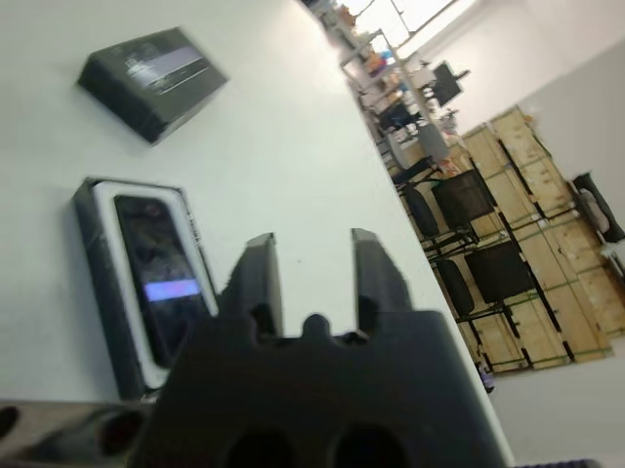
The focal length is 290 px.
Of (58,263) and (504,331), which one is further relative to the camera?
(504,331)

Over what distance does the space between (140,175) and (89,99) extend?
5.3 cm

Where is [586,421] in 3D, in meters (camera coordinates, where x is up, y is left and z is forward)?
(-1.241, -1.903, 2.019)

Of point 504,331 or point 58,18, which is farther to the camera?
point 504,331

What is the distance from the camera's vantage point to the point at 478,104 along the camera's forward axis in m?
3.244

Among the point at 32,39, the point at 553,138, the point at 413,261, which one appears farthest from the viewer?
the point at 553,138

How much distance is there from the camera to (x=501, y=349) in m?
2.357

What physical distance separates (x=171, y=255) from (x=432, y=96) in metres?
4.095

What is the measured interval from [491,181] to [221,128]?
295.4cm

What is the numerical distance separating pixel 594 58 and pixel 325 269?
3.754 m

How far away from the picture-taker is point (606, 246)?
7.256ft

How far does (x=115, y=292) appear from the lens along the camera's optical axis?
0.123 metres

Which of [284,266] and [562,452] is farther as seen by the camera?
[562,452]

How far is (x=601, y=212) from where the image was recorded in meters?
2.236

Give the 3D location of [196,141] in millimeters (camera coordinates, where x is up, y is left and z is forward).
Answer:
(85, 99, 226)

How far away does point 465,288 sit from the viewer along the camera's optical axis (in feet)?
7.506

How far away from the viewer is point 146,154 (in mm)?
186

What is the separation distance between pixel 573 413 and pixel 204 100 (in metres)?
2.977

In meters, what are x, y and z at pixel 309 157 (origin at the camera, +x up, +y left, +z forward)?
(0.121, 0.018, 0.377)

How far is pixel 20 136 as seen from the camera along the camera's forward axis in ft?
0.435

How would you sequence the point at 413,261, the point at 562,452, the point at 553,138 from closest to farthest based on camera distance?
the point at 413,261 → the point at 562,452 → the point at 553,138

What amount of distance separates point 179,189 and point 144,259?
5.0 centimetres

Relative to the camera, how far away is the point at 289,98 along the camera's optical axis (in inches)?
16.13
